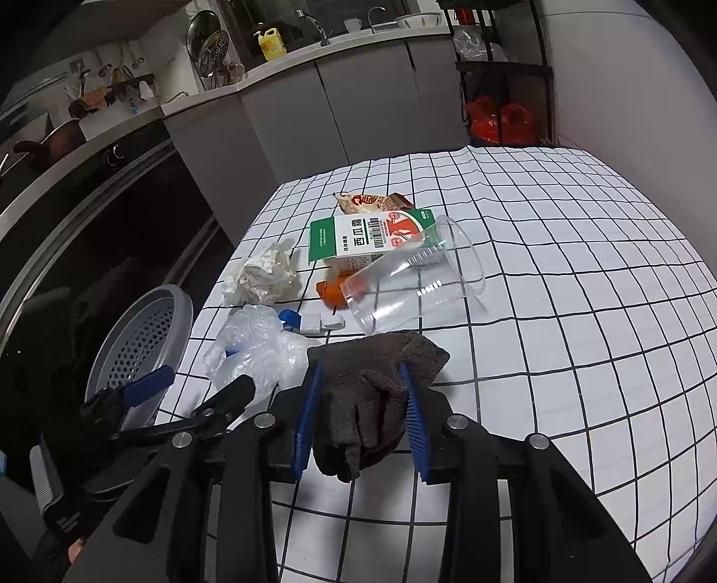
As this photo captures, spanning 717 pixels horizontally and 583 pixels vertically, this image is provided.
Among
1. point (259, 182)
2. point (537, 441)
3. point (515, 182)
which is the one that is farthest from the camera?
point (259, 182)

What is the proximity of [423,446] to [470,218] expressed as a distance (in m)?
0.281

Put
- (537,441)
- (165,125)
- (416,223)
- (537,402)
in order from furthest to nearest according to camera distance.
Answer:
(165,125) > (416,223) > (537,402) > (537,441)

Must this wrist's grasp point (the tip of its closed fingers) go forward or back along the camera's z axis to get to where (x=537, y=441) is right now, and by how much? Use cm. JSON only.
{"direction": "back", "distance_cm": 6.6}

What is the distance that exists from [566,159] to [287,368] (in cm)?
56.3

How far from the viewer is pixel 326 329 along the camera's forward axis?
24.0 centimetres

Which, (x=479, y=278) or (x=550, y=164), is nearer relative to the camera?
(x=479, y=278)

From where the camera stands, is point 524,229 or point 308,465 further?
point 524,229

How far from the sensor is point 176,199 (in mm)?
587

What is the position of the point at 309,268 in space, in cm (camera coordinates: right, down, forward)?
(-5.7, -4.3, 30.8)

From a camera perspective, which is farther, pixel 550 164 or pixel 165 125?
pixel 165 125

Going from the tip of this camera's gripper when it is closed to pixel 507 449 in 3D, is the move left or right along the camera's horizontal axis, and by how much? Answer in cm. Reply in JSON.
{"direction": "right", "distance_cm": 4.4}

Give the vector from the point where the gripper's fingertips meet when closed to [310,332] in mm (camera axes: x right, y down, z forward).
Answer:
(-43, -14, 102)

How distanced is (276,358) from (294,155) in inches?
45.02

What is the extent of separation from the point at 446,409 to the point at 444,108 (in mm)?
1151

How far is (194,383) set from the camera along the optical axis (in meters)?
0.237

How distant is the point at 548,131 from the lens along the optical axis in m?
0.559

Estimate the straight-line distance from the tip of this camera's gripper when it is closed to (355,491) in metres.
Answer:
0.080

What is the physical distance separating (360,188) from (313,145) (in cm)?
80.7

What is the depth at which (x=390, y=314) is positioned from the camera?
230mm

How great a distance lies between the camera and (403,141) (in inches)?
38.74

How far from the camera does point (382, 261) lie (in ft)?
0.768

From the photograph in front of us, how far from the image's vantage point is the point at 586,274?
0.194 meters

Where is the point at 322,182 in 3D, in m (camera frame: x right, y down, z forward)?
(-0.069, -0.230, 0.476)

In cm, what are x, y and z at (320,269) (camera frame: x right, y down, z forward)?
(-4.4, -4.0, 30.2)

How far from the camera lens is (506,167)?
1.189ft

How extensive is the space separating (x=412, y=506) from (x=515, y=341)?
0.134 meters
